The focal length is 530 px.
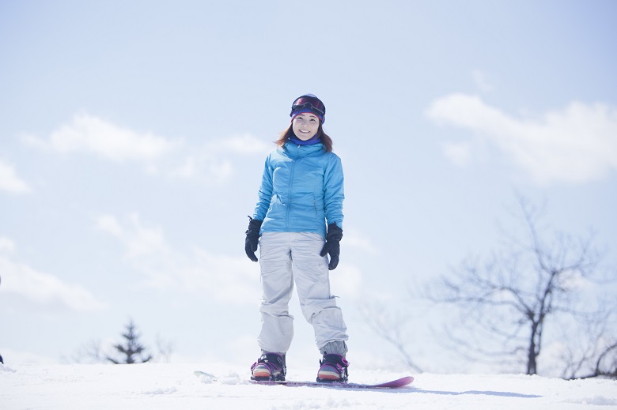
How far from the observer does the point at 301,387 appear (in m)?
3.07

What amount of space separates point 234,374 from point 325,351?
2.21ft

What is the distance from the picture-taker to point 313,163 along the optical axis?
3846mm

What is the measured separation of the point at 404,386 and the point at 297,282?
38.8 inches

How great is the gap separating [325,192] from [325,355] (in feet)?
3.71

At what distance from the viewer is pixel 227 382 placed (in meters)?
3.33

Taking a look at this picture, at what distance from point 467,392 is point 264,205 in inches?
75.7

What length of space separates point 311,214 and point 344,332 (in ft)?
2.77

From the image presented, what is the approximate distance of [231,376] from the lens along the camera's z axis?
367cm

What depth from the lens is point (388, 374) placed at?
4.78 m

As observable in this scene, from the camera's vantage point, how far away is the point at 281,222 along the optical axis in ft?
12.3

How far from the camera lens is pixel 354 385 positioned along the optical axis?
325cm

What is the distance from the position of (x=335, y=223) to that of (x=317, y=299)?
21.0 inches

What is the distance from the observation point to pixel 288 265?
3.79 metres

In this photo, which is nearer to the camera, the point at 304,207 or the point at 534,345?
the point at 304,207

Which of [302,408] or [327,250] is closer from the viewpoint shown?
[302,408]

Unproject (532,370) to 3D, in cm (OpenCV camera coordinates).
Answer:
(450, 333, 1070)

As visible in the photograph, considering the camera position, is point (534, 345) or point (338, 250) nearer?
point (338, 250)

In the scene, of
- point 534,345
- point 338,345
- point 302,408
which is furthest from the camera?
point 534,345

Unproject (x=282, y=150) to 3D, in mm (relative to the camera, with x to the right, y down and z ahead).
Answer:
(-200, -412, 4027)

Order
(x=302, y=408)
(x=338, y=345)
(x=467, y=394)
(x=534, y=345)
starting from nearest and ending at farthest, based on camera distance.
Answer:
1. (x=302, y=408)
2. (x=467, y=394)
3. (x=338, y=345)
4. (x=534, y=345)

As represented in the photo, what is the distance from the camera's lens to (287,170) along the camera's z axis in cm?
385

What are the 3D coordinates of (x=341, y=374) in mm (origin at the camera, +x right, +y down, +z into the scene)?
(214, 1103, 3475)
